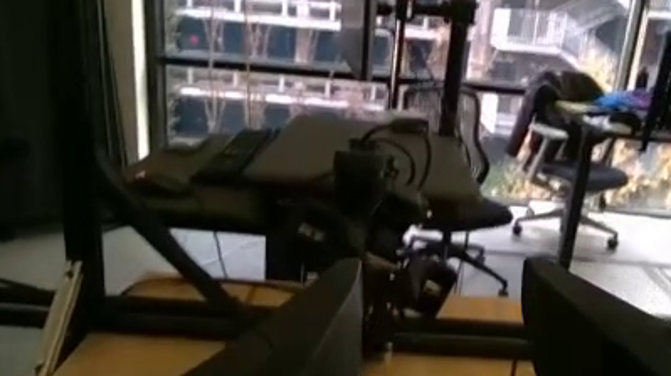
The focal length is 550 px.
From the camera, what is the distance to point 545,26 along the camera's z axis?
3.741 m

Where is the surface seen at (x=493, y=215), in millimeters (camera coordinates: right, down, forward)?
(806, 140, 2694)

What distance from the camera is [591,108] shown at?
273.2cm

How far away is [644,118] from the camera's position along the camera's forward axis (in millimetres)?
2265

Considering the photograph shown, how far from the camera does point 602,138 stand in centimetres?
247.2

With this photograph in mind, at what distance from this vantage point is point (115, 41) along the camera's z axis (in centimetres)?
364.3

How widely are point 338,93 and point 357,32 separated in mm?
2870

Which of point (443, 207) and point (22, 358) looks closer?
point (22, 358)

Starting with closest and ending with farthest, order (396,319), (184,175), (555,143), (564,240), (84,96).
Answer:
(84,96) < (396,319) < (184,175) < (564,240) < (555,143)

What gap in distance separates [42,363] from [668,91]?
2343 mm

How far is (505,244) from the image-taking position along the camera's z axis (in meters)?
3.382

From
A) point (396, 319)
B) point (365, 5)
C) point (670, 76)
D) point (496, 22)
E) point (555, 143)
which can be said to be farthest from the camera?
point (496, 22)

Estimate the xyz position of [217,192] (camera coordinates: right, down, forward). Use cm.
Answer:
(-24.8, 0.8, 120.8)

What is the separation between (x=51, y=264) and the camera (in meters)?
2.899

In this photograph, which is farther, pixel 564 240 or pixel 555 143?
pixel 555 143

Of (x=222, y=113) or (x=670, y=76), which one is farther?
(x=222, y=113)

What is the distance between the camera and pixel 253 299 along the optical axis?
34.19 inches

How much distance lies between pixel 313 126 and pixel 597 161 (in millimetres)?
2524

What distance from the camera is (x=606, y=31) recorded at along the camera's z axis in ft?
12.175

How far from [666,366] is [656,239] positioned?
421.9 cm

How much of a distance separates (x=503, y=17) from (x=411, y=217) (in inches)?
140.77

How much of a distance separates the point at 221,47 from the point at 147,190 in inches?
116.30

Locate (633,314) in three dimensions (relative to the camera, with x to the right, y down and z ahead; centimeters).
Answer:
(4.3, 1.8, 7.4)
